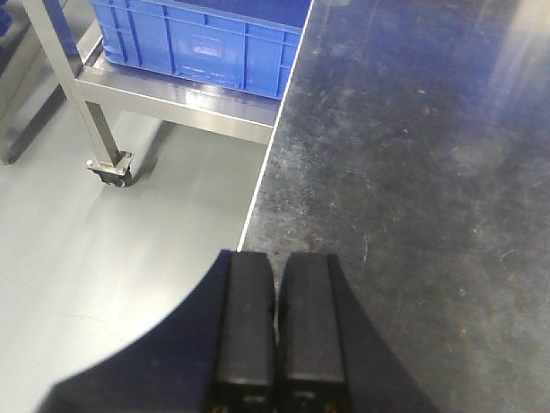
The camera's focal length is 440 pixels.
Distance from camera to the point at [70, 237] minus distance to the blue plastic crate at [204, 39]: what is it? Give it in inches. 13.9 inches.
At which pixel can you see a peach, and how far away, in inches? Not visible.
